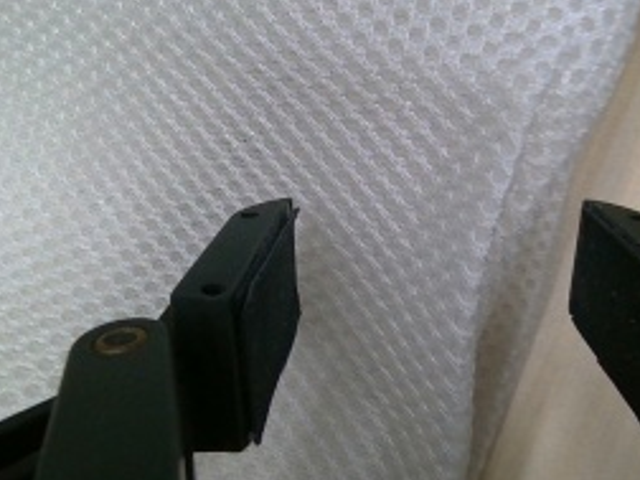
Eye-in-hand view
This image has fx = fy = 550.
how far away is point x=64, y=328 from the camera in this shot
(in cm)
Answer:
About 13.4 cm.
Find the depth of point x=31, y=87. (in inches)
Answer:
It's 5.7 in away.
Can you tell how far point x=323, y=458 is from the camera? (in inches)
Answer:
Roughly 4.8 in.
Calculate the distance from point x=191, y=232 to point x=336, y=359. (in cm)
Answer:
That's roughly 4.5 cm.
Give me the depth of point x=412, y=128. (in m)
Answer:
Estimated at 0.133 m.
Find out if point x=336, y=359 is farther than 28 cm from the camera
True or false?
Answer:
False
